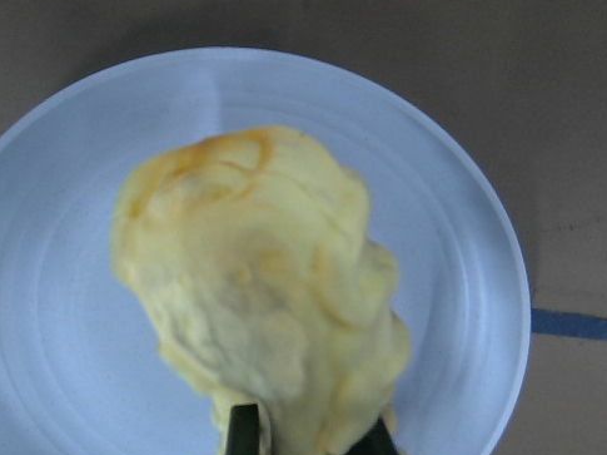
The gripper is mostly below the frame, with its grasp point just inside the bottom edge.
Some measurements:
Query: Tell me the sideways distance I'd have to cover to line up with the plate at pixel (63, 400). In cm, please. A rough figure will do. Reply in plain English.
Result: Lining my fingers up with the plate at pixel (63, 400) takes a sideways move of 9 centimeters to the left.
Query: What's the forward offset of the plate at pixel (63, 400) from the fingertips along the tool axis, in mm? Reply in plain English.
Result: In the gripper's forward direction, the gap from the tips to the plate at pixel (63, 400) measures 63 millimeters.
